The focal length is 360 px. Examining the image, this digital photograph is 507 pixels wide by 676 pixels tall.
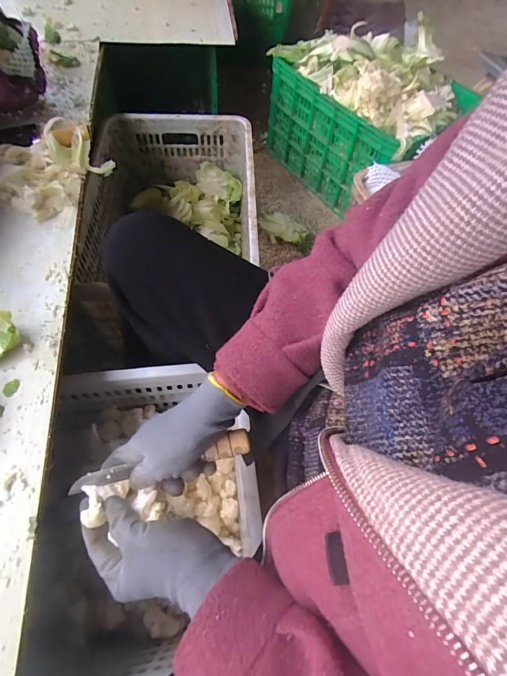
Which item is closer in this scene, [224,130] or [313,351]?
[313,351]

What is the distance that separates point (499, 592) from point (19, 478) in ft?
1.48

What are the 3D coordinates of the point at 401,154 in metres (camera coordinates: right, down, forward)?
(0.351, -0.438, 0.841)

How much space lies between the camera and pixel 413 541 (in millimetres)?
117

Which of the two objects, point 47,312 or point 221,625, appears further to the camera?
point 47,312

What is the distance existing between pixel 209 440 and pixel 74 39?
1.09 meters

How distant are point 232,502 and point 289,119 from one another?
1079 mm

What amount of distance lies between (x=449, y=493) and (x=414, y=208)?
0.12 m

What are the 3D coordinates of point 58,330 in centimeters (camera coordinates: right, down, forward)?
(-26.5, -1.2, 48.6)

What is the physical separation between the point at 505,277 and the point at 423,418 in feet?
0.22

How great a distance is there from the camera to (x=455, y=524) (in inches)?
4.25

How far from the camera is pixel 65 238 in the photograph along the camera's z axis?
0.56 m

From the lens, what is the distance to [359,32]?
3.321 feet

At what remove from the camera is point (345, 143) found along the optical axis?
0.97m

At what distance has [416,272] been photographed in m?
0.16

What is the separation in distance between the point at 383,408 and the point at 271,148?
1.26 m

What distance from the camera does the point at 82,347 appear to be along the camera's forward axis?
0.81 m

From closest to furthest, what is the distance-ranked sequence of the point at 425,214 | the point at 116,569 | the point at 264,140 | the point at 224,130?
the point at 425,214 < the point at 116,569 < the point at 224,130 < the point at 264,140

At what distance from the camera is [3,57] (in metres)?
0.66

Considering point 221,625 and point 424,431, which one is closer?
point 424,431

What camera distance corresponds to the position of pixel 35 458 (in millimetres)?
413

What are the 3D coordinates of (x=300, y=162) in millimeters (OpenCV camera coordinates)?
(154, -583, 1162)

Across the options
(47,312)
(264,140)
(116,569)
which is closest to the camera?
(116,569)
